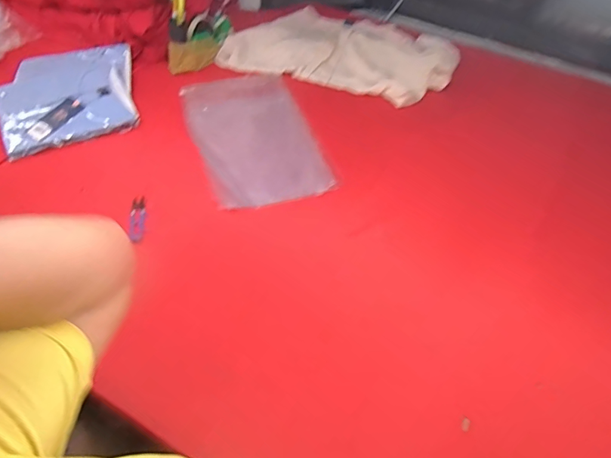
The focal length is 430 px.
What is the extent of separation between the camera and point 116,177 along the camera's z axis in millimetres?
777

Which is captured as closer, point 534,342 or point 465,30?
point 534,342

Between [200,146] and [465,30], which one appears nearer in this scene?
[200,146]

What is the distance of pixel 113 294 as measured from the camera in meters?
0.284

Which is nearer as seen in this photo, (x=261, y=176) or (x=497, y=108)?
(x=261, y=176)

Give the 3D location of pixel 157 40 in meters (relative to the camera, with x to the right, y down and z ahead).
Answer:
(-0.358, -0.456, 1.014)

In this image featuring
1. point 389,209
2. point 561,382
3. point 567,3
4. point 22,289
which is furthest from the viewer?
point 567,3

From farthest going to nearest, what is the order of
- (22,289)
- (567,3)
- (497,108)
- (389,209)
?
(567,3)
(497,108)
(389,209)
(22,289)

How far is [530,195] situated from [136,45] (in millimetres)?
936

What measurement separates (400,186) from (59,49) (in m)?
0.913

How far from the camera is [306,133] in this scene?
0.896m

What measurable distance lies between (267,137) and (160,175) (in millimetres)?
230

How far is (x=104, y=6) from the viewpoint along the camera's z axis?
0.965m

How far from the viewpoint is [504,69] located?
3.680 ft

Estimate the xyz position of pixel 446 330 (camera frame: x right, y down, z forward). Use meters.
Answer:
(0.220, 0.160, 0.706)

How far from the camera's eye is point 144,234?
27.79 inches

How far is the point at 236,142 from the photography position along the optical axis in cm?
85.7

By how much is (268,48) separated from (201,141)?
0.362m

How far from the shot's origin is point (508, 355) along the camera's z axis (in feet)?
2.256

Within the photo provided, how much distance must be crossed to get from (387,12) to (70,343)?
5.128ft

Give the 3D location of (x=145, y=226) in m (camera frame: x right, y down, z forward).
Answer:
(-0.275, -0.005, 0.716)

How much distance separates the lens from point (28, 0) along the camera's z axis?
1052mm

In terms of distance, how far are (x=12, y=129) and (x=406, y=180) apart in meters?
0.770
